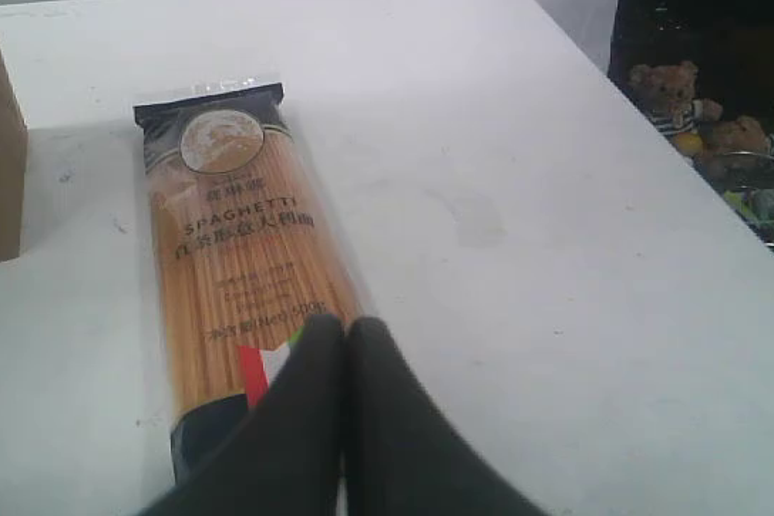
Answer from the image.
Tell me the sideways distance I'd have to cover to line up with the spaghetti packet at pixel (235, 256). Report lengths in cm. left 5.1
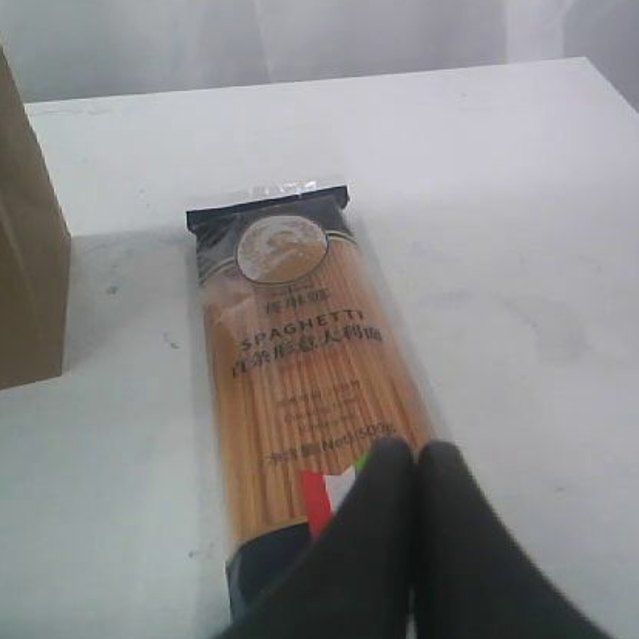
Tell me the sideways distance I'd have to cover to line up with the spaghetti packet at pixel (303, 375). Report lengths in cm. left 4.7
